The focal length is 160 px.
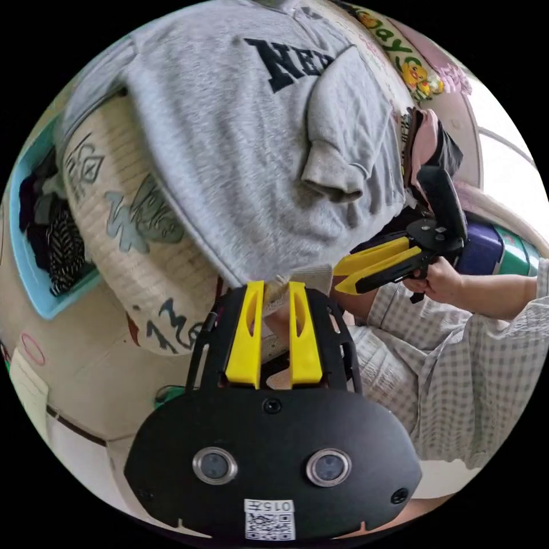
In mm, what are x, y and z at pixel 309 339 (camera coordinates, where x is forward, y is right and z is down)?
(77, 17, 30)

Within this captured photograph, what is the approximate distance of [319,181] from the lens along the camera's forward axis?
0.183 m

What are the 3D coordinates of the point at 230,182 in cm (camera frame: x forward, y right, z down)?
(14.4, -4.7, -10.1)

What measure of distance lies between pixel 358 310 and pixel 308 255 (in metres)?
0.264

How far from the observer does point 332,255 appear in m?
0.270

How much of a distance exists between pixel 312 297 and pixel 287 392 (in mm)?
64

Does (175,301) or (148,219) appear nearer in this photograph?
(148,219)

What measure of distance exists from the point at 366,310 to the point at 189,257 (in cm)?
41.6

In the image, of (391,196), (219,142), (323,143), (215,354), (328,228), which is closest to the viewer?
(215,354)

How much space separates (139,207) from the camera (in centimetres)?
11.4

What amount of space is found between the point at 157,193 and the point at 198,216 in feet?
0.172

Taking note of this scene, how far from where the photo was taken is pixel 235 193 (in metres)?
0.152

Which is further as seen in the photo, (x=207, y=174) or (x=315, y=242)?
(x=315, y=242)

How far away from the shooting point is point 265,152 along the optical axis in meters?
0.150

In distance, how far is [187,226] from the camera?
0.140 metres

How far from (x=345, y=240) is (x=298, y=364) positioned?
0.272 metres

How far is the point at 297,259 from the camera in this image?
23.0cm

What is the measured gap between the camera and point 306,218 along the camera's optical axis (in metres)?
0.213

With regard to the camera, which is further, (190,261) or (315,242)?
(315,242)

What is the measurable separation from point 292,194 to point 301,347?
185 mm

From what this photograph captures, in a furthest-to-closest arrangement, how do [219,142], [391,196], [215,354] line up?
[391,196], [219,142], [215,354]

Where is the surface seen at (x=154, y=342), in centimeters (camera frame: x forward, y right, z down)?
(18.8, -18.2, 9.2)

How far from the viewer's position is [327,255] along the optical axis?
10.36 inches
